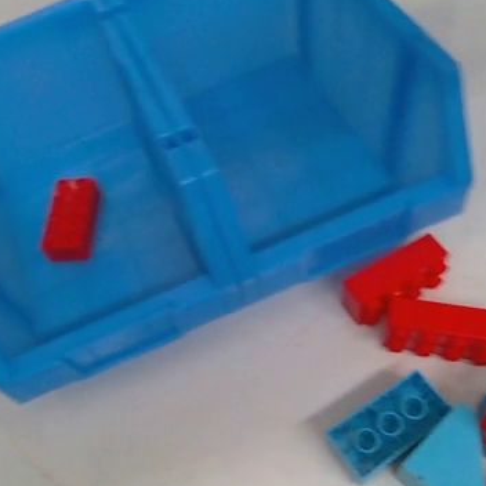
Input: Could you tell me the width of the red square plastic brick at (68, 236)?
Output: ~1.4 in
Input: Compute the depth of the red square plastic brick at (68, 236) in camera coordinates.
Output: ~15.5 in
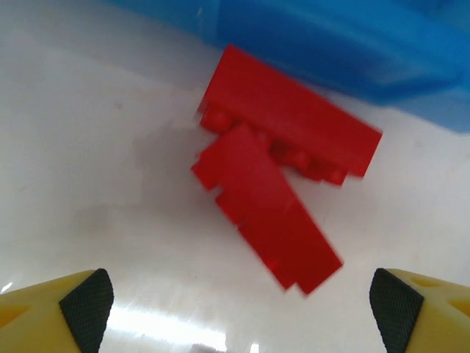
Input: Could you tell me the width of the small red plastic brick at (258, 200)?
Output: ~0.9 in
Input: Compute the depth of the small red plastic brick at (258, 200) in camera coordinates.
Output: ~3.9 in
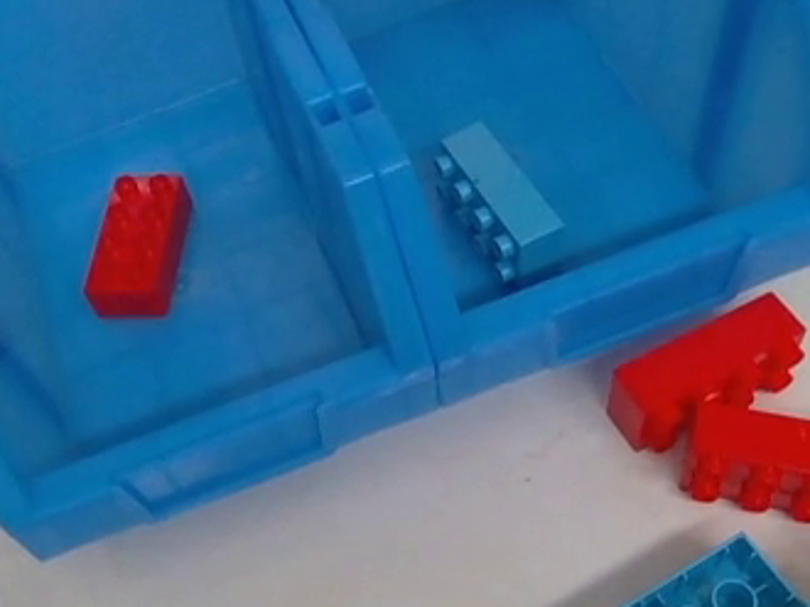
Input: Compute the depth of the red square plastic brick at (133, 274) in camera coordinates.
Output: ~15.9 in
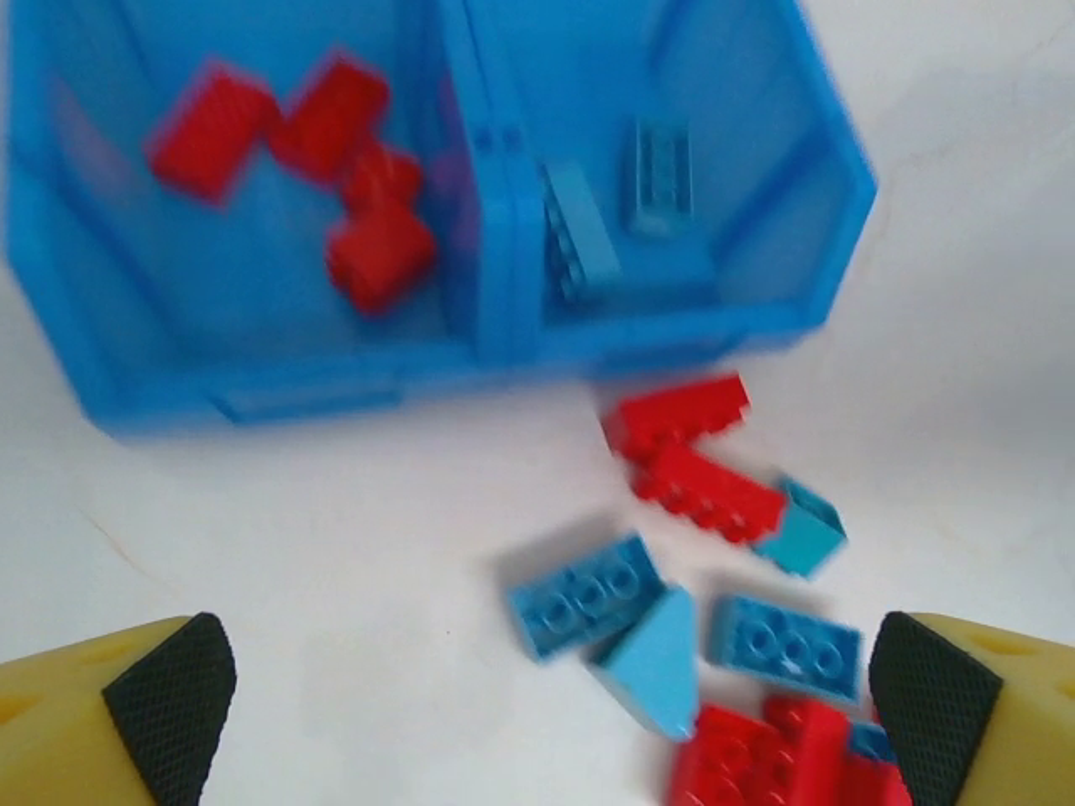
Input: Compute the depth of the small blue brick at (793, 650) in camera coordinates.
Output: ~11.5 in
